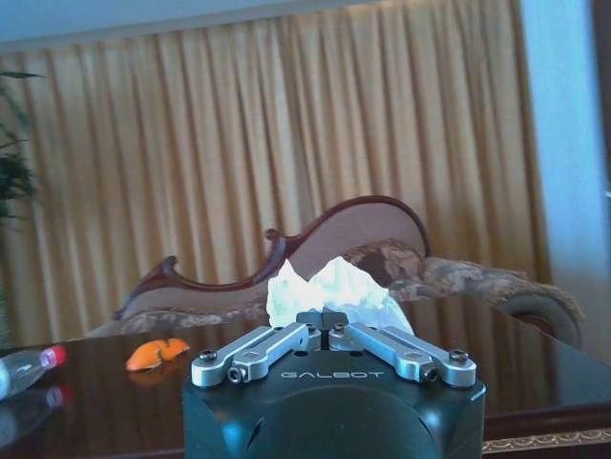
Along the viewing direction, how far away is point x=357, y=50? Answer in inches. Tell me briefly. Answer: Point x=357, y=50 is at a depth of 98.4 inches.
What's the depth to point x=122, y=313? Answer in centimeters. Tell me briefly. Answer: Point x=122, y=313 appears at a camera distance of 197.3 centimeters.
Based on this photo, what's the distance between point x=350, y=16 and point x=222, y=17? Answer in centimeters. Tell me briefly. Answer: The distance separating point x=350, y=16 and point x=222, y=17 is roughly 84.7 centimeters.
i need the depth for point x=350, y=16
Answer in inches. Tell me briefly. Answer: Point x=350, y=16 is at a depth of 98.1 inches.
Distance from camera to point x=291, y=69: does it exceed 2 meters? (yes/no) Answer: yes
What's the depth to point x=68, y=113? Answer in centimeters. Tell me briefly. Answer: The z-distance from the camera to point x=68, y=113 is 250.4 centimeters.
